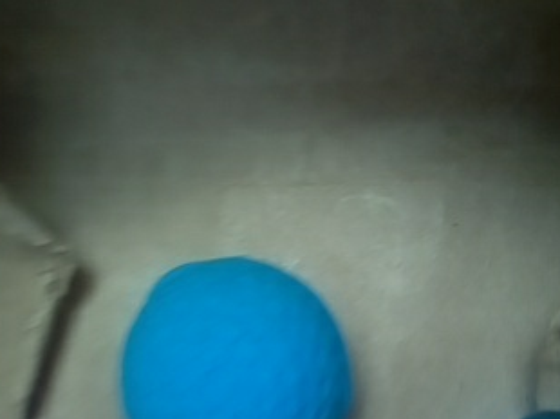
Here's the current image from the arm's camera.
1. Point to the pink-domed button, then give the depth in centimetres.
pink-domed button not visible
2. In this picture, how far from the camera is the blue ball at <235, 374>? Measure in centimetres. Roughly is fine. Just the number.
9
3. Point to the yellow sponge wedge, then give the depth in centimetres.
not in this picture
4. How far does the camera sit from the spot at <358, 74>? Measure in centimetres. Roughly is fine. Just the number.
13
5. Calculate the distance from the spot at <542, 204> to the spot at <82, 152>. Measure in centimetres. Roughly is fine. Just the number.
10
